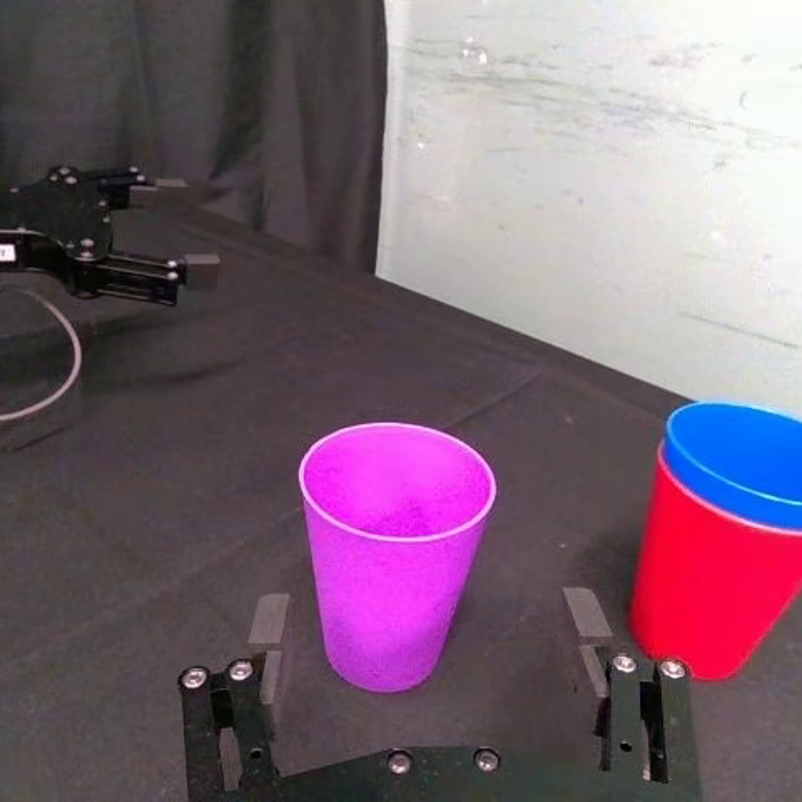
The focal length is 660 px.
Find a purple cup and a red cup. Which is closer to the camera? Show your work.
Purple cup: pixel (398, 493), depth ≈ 25.2 cm
Red cup: pixel (720, 575), depth ≈ 21.8 cm
Compare the depths: 21.8 < 25.2
Closer: red cup
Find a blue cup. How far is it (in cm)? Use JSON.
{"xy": [757, 463], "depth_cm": 25.3}
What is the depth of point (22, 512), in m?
0.30
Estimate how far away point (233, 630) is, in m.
0.26
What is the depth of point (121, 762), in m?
0.21
